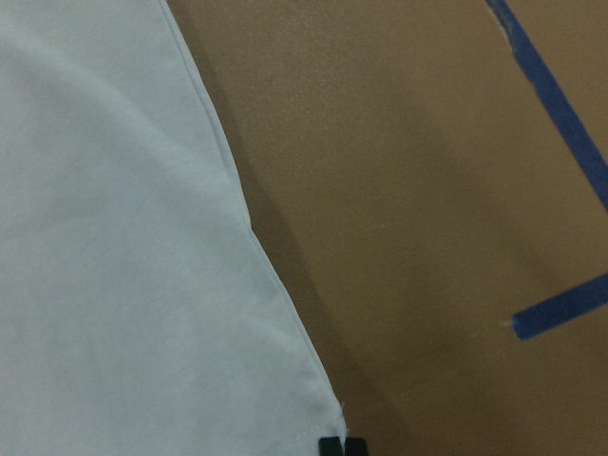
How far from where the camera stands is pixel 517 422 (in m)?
0.162

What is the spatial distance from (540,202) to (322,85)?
4.10 inches

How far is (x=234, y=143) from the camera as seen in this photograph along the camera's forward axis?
7.63 inches

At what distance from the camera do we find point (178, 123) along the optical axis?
195 millimetres

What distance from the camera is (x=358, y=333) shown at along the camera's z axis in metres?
0.173

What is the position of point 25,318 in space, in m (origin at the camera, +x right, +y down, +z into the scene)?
(-0.117, 0.039, 0.184)

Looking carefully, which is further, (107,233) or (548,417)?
(107,233)

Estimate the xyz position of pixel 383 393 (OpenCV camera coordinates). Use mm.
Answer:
(30, 64, 168)

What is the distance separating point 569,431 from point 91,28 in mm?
267

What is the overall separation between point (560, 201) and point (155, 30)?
7.69 inches

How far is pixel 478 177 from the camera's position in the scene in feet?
0.599

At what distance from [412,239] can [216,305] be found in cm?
8.4

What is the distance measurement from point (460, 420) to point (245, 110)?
0.154 m

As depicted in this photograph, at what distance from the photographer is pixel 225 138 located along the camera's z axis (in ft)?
0.639

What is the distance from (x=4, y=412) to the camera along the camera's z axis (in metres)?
0.176

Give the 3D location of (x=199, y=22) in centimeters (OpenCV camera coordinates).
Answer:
(-5.0, -9.7, 20.8)

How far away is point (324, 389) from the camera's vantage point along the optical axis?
16.8cm

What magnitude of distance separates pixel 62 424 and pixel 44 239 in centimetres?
7.6

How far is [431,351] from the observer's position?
17.0 centimetres
